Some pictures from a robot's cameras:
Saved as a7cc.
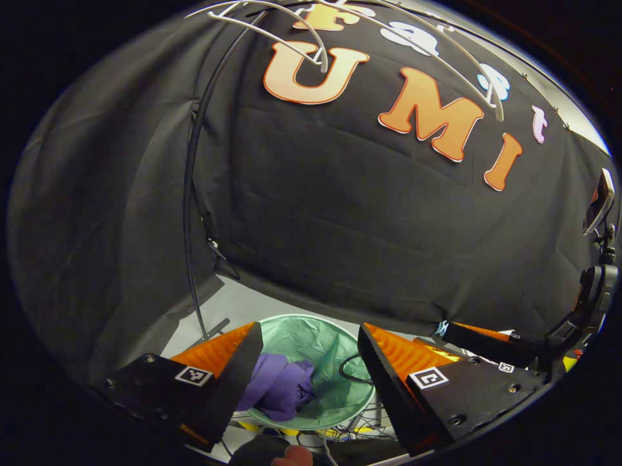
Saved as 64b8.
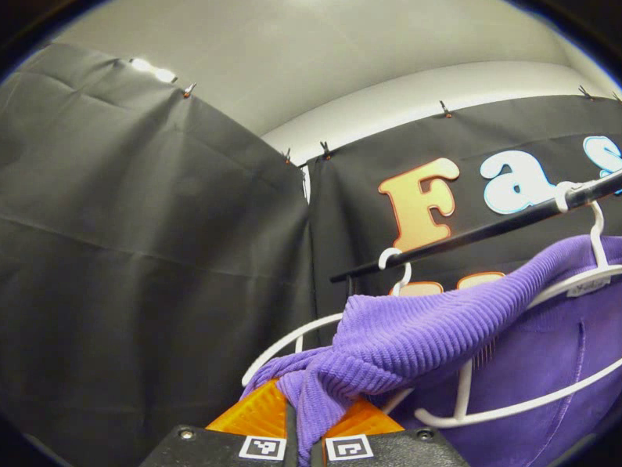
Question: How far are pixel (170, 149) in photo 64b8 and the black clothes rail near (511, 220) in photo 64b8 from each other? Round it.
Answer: About 72 cm.

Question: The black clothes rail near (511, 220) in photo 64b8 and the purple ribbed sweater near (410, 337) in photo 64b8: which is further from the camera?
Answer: The black clothes rail.

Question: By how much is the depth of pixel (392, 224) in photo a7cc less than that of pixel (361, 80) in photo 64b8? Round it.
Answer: 87 cm.

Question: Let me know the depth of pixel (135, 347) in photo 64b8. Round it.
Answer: About 34 cm.

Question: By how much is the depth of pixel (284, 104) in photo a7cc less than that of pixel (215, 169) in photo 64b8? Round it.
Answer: 13 cm.

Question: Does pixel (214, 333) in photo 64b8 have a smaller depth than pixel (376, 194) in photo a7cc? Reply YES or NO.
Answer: YES.

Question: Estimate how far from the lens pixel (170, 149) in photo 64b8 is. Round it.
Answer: About 56 cm.

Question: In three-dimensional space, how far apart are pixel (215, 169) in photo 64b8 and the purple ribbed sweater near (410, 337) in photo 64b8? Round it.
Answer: About 72 cm.

